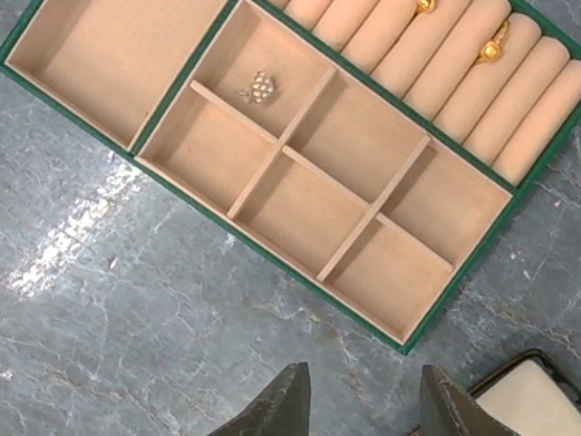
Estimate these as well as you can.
(1) I'm aiming for the green jewelry box @ (147, 30): left or right from here? Answer in a sentence.
Solution: In the photo, the green jewelry box @ (147, 30) is found to the left of the gripper.
(2) Estimate how much forward motion is left before the fingertips come level with the green jewelry box @ (147, 30). Answer in a sentence.
Solution: The green jewelry box @ (147, 30) lies ahead of the gripper tips, along the gripper axis, by 18.3 cm.
